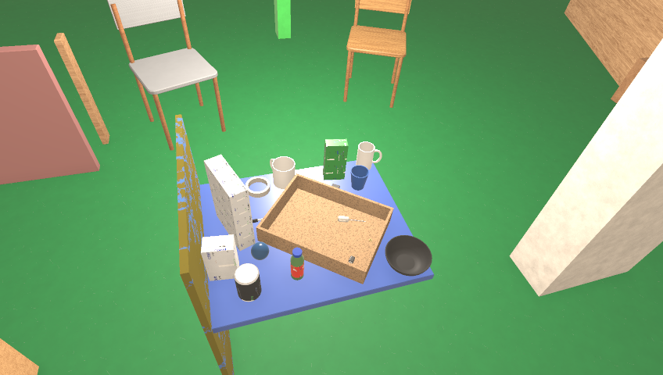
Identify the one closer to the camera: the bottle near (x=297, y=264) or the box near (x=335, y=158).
The bottle
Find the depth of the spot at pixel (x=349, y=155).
Approx. 8.6 ft
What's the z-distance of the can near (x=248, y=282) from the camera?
Approx. 3.6 ft
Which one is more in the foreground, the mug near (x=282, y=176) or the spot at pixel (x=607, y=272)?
The mug near (x=282, y=176)
